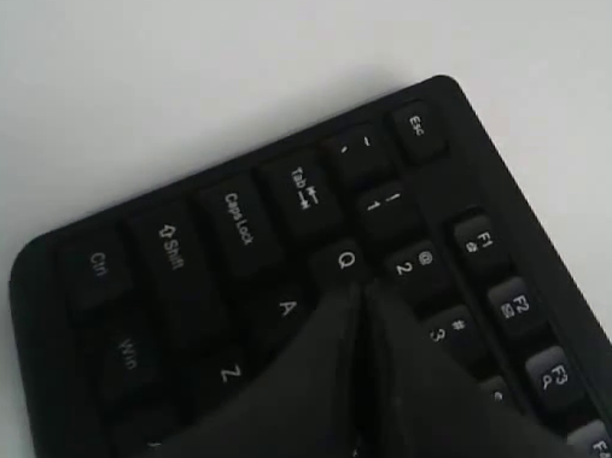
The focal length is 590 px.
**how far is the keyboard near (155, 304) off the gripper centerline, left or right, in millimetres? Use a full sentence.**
Relative to the jaws, the side-to-side position of the keyboard near (155, 304) is 52 millimetres left.

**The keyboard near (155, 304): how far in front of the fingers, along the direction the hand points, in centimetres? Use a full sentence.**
In the gripper's forward direction, the gap from the tips to the keyboard near (155, 304) measures 3.4 centimetres.

